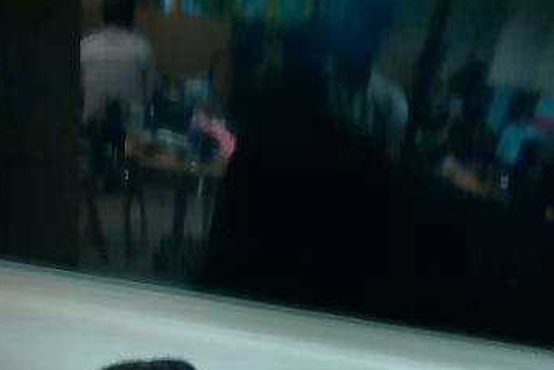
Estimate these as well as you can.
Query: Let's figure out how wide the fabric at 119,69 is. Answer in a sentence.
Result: A grasp on the fabric at 119,69 requires a jaw opening of about 6.1 cm.
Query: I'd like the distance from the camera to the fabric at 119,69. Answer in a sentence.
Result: The camera sees the fabric at 119,69 at a depth of 43.8 cm.
